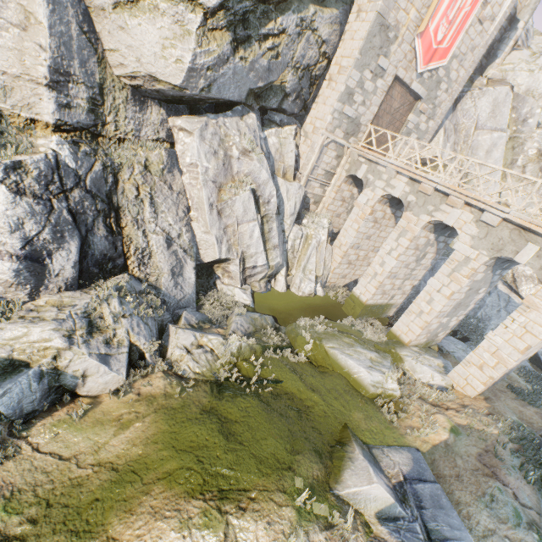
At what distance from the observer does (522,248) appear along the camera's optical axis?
390 inches

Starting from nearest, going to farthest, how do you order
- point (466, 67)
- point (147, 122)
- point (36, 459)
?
point (36, 459) → point (147, 122) → point (466, 67)

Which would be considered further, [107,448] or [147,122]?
[147,122]

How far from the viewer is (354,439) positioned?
7676 mm

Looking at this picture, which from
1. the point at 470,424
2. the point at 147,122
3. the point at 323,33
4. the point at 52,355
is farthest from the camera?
the point at 323,33

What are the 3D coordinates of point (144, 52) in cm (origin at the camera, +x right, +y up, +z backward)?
(-450, 778, -963)

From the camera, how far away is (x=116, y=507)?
5.38m

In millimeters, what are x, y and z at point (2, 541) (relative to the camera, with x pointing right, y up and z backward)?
(-4714, -4758, -4766)

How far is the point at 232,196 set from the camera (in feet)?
40.3

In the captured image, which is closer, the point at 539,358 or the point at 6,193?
the point at 6,193

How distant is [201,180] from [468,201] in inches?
437

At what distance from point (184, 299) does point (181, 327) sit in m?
1.59

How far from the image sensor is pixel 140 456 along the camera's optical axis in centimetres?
621

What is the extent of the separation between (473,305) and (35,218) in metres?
18.6

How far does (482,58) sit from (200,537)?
31742 millimetres

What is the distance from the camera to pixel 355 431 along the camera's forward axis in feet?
26.9

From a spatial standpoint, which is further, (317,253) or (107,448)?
(317,253)

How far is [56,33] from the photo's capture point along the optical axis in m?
8.22

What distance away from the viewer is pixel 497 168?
1042cm

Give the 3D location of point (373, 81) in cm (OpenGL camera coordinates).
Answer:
(547, 1015, -1453)

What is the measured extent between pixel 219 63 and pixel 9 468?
1343 cm

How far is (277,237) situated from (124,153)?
756 centimetres

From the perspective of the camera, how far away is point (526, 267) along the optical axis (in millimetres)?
20750
